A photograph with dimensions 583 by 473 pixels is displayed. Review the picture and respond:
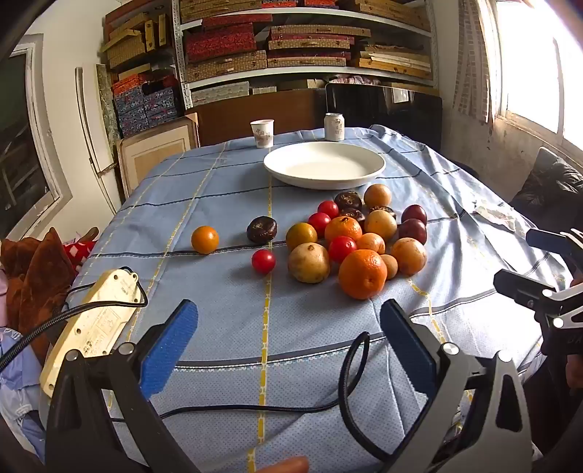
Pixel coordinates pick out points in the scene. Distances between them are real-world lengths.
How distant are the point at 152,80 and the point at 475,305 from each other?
204.9cm

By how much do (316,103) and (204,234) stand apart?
1.381 metres

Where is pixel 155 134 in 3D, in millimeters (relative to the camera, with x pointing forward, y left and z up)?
(1202, 900, 714)

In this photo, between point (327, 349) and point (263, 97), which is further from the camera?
point (263, 97)

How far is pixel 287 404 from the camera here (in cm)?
12.8

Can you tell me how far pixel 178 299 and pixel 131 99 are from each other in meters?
1.736

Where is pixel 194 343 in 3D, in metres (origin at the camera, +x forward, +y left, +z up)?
(0.178, 0.086, -0.096)

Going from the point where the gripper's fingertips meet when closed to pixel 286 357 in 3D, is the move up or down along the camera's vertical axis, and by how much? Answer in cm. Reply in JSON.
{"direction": "down", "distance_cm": 5.9}

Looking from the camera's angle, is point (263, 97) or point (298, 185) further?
point (263, 97)

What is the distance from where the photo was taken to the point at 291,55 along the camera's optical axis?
110.5cm

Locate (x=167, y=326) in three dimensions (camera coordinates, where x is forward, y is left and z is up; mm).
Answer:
(80, 51, -37)

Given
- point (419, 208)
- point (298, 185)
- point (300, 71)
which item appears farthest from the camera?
point (300, 71)

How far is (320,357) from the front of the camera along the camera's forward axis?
15.7 centimetres

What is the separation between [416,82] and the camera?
1209 mm

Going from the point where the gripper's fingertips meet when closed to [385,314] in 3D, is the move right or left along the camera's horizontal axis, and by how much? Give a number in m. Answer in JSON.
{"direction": "right", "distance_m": 0.049}

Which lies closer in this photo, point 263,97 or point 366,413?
point 366,413

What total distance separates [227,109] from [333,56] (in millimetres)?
819

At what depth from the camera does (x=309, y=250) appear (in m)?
0.227

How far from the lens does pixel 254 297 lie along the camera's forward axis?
0.735 feet

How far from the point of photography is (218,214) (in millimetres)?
366

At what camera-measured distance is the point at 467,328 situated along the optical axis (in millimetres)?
147

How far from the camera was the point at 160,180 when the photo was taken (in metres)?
0.519

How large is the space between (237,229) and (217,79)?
53.01 inches

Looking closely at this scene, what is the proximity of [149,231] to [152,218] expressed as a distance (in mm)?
48

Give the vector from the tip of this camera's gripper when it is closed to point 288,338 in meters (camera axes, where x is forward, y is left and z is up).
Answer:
(0.047, -0.001, -0.050)

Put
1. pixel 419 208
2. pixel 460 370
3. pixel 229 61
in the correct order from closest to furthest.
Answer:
pixel 460 370 < pixel 419 208 < pixel 229 61

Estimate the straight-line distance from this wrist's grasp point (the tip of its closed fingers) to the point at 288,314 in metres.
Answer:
0.081
